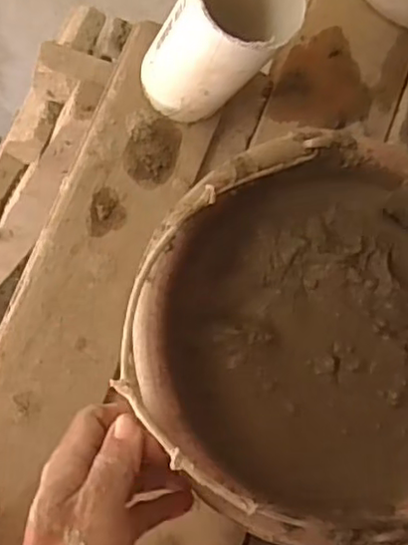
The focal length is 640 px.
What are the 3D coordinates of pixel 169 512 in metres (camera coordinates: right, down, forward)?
(-0.021, 0.146, 0.386)

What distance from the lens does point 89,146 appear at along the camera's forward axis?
1.726ft

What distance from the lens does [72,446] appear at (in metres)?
0.339

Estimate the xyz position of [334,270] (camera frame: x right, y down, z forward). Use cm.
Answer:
(8.4, -0.1, 43.0)

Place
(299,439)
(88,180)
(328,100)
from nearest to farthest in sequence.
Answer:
(299,439) < (88,180) < (328,100)

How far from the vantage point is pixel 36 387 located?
0.486m

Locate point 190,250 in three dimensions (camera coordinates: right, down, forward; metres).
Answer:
(-0.010, -0.014, 0.426)

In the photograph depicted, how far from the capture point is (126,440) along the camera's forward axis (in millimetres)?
334

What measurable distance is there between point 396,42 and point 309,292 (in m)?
0.322

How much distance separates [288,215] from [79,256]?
0.177m

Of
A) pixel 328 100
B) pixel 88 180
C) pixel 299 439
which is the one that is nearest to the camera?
pixel 299 439

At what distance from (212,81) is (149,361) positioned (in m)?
0.218

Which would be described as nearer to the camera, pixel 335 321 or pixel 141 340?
pixel 141 340

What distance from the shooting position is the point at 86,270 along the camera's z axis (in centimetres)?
50.9

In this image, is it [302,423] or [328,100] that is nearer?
[302,423]

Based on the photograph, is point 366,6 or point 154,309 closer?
point 154,309

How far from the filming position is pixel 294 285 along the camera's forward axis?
0.426m

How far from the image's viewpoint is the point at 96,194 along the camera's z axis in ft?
1.709

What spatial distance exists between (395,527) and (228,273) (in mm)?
181

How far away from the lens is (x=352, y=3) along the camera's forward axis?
624 millimetres

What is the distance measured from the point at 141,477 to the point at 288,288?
15.2 cm

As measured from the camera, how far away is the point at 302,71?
59.9cm

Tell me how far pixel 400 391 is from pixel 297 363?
7.1cm
